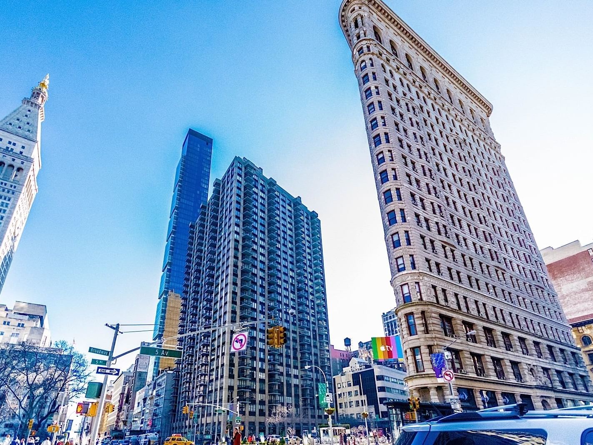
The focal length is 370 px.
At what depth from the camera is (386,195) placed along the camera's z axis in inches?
1811

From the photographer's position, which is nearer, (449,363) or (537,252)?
(449,363)

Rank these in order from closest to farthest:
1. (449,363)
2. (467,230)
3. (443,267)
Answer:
(449,363) < (443,267) < (467,230)

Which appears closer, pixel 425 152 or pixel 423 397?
pixel 423 397

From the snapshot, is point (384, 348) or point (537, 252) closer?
point (384, 348)

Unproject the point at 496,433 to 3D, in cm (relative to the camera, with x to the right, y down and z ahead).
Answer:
(226, 238, 418)

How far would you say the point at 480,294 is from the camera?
148 feet

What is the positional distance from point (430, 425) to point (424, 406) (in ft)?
103

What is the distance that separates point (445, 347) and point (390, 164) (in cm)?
2309

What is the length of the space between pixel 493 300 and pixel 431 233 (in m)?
12.0

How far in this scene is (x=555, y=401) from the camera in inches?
1762

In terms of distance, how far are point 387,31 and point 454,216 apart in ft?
140

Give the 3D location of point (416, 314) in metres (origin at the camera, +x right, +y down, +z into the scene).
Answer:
(12.05, 9.21, 37.06)

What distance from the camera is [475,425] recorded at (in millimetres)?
4398

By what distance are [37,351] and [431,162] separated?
74.6 m

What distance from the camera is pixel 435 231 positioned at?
149ft

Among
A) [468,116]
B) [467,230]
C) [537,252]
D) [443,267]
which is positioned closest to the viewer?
[443,267]

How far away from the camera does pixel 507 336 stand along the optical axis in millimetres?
44906

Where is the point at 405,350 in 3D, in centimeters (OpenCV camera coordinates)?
(1093, 1290, 3725)

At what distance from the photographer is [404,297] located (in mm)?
39188

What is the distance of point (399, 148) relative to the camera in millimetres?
49969

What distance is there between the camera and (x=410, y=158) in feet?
167

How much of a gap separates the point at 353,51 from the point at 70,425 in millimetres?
83931
